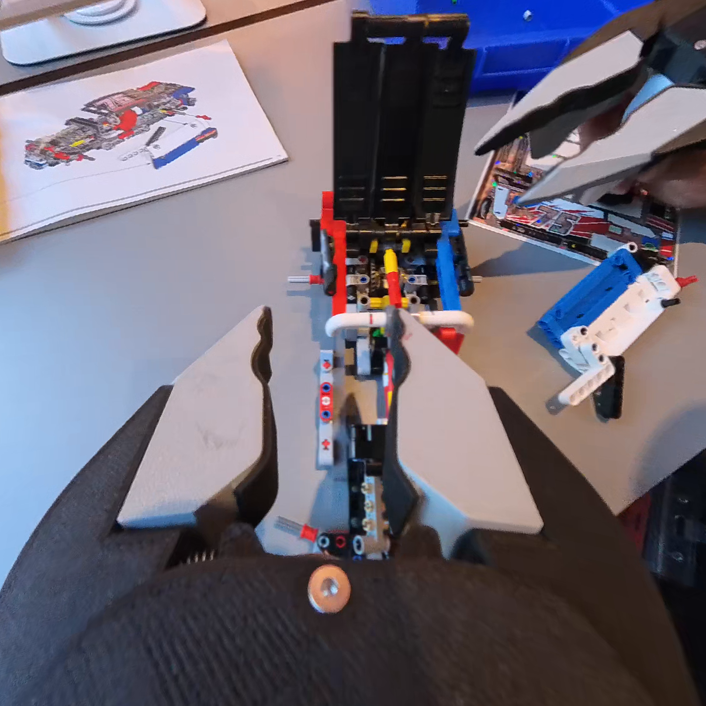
is the spot at (603, 517) more distant from the lens than the car chassis at (390, 270)
no

Where along the depth axis is the spot at (529, 599), counting from the camera? Give it in millimetres.
roughly 52 mm

please estimate depth for the spot at (194, 444)
Give it in millimetres.
roughly 74 mm

camera distance: the spot at (568, 378) less than the spot at (326, 468)?
no

Distance of the spot at (120, 215) from the lens? Give it in millimetres.
roughly 280 mm

Find the depth of the spot at (690, 493). Give it in millimetres.
roughly 222 mm

